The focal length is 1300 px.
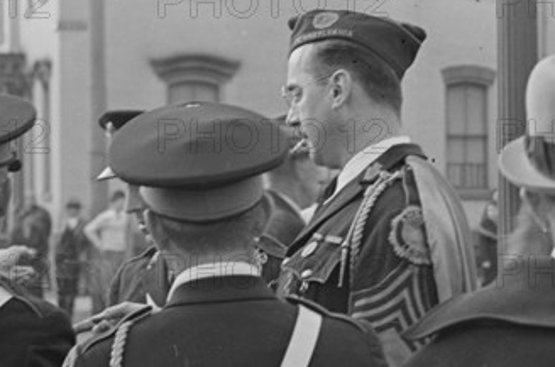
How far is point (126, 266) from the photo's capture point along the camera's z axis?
532 centimetres

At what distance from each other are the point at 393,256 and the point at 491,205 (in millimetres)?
12008

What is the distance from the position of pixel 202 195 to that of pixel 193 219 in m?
0.06

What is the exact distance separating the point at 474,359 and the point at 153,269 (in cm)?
251

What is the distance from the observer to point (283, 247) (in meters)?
4.76

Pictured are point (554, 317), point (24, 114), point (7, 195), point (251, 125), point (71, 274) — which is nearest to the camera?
point (554, 317)

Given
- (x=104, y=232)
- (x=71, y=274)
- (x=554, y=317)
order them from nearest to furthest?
(x=554, y=317)
(x=71, y=274)
(x=104, y=232)

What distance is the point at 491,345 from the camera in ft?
7.93

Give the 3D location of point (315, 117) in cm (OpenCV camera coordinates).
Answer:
(11, -20, 389)

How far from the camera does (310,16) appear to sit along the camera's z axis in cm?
402

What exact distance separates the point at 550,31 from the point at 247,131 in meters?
20.1

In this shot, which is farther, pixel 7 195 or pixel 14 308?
pixel 7 195

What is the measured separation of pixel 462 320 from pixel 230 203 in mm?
595

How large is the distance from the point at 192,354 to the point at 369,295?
2.96ft

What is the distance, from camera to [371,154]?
384 cm

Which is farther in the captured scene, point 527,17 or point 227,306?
point 527,17

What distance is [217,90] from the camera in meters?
21.4

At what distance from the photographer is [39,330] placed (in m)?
3.29

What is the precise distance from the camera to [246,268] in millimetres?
2764

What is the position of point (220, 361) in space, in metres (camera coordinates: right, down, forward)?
(-0.12, 0.37, 2.68)

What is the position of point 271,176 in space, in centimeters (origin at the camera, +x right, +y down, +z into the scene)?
(-3, -4, 737)

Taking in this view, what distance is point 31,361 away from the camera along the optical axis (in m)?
3.23

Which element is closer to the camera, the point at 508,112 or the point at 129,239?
the point at 508,112
